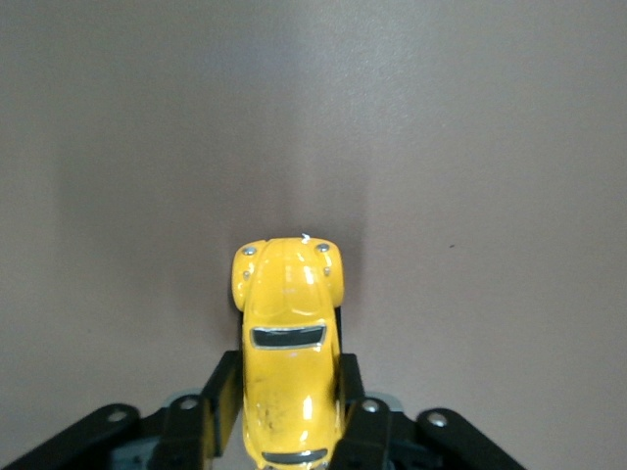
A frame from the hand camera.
Question: How far away does the spot at pixel column 572, row 344 sit from the point where this was shot in cm? Round it. Digits only.
Answer: 19

Question: Find the depth of the spot at pixel column 489, row 174. In cm, please. Round it. Digits only.
Answer: 18

Question: What's the depth to the spot at pixel column 89, row 313 in cm? Round it. Digits only.
Answer: 17

Question: What is the Euclidean distance between the spot at pixel column 157, row 165 and the spot at pixel column 548, row 248 in cm? Round it. Digits only.
Answer: 19

